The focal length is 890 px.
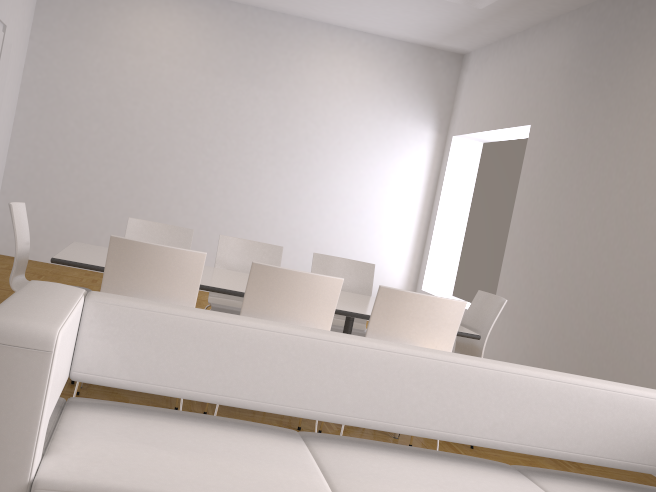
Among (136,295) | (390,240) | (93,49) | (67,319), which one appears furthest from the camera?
(390,240)

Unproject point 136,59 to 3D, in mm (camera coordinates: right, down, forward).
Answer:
(-2274, -2215, 10401)

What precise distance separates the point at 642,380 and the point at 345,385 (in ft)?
12.8

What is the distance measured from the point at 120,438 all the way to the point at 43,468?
1.11ft

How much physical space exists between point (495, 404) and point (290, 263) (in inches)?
319

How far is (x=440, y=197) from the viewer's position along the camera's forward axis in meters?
11.0

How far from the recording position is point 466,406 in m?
2.86

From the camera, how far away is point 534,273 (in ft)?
26.2

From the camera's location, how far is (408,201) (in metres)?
11.2

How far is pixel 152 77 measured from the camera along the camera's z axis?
34.3ft

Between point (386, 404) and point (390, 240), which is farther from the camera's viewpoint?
point (390, 240)

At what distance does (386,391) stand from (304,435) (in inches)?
12.1

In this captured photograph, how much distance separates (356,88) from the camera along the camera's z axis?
10917 millimetres

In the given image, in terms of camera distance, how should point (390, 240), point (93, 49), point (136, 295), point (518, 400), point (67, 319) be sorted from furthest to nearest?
point (390, 240)
point (93, 49)
point (136, 295)
point (518, 400)
point (67, 319)

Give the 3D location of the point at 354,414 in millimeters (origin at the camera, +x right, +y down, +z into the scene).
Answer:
(82, 525, 2784)

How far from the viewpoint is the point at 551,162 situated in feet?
26.5

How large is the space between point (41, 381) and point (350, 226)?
909cm

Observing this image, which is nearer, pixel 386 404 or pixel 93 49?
pixel 386 404

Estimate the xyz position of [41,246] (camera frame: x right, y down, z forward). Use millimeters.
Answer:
(-3387, 6, 10351)

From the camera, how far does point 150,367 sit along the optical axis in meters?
2.66

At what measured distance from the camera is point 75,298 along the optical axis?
8.33 feet

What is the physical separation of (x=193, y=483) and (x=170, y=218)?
8.64 m

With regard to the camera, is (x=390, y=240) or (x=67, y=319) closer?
(x=67, y=319)
